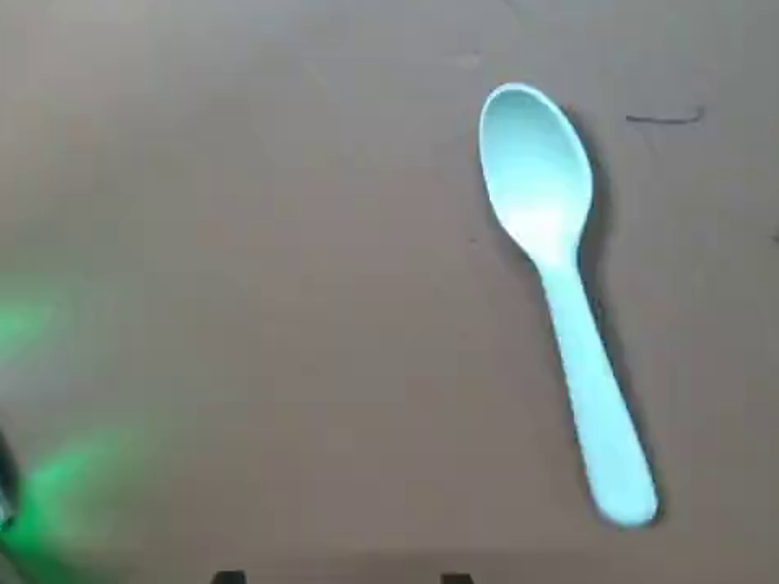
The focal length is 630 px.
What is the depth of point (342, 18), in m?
0.219
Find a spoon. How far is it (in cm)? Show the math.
Position in the image: (570, 300)
Edges: (519, 84), (608, 517)
Apparent size = sqrt((608 - 519)**2 + (517 - 84)**2) = 442 px
Physical size ~ 15.8 cm
Depth = focal length * physical size / apparent size = 630 * 15.8 / 442 = 22.5 cm
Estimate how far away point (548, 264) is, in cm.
21.1
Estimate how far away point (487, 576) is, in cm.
29.1
